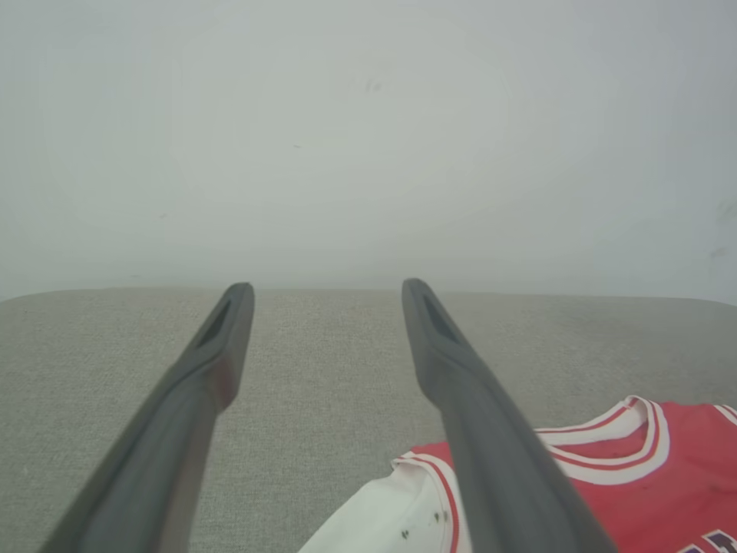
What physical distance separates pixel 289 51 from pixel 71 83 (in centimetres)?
30.3

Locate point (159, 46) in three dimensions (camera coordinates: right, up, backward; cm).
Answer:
(-28.0, 30.9, -47.4)

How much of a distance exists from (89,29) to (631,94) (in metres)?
0.799

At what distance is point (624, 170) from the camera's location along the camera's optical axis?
0.660m

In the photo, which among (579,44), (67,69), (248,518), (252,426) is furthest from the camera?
(579,44)

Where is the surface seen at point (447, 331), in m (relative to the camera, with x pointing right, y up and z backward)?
(0.018, -0.012, -0.087)

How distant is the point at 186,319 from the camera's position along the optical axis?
1.315 ft

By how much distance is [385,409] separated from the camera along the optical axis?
31.0 centimetres

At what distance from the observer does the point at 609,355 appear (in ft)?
1.361

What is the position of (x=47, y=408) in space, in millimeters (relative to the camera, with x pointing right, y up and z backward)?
(-250, -103, -275)

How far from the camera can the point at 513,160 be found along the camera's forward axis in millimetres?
618

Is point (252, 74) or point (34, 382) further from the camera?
point (252, 74)

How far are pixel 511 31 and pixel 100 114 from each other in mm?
597

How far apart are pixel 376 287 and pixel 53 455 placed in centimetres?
50.7

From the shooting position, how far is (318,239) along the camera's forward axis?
0.628 m

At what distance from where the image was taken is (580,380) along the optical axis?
36.9cm

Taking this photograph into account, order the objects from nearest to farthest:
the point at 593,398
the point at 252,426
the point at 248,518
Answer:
the point at 248,518, the point at 252,426, the point at 593,398

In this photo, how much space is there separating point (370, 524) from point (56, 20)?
2.179ft

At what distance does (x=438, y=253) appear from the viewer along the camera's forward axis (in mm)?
672

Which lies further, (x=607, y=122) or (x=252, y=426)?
(x=607, y=122)

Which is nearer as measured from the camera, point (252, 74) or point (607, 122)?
point (252, 74)

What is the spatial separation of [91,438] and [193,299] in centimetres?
21.3

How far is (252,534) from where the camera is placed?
0.713 ft
